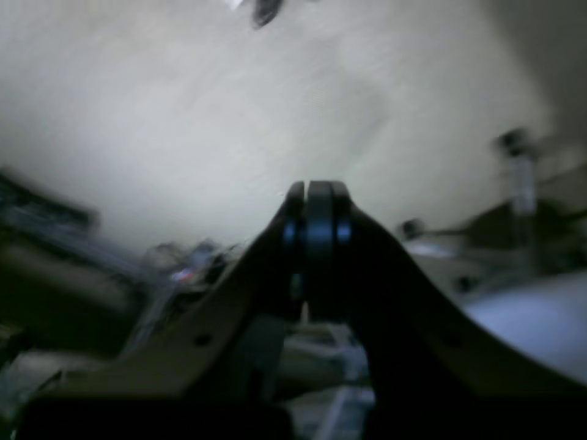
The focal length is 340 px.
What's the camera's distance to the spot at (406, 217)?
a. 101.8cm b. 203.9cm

a.

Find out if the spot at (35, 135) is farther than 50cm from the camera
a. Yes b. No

a.

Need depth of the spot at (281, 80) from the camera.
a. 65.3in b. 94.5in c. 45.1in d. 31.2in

d.

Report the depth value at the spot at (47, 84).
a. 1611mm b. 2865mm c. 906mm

c.

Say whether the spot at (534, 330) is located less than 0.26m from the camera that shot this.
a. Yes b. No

b.

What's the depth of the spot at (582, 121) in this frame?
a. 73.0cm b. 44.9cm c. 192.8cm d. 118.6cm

a.

